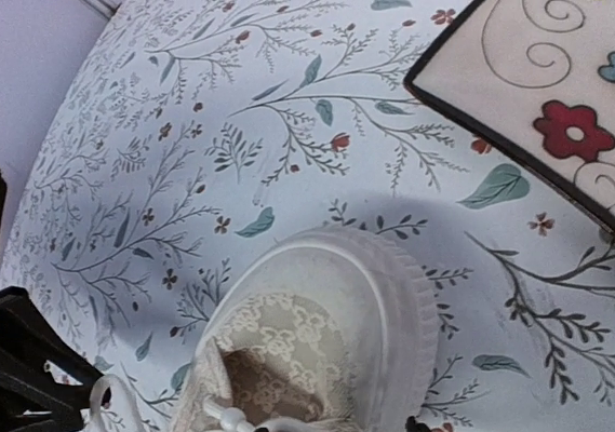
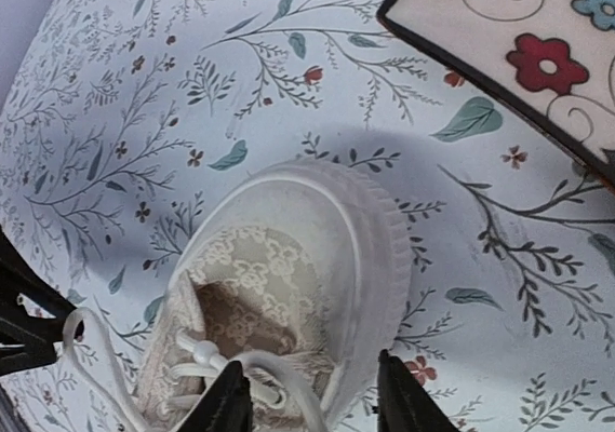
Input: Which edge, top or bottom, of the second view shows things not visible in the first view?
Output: Bottom.
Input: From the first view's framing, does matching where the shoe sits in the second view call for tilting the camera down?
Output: Yes.
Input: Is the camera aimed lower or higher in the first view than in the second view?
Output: Higher.
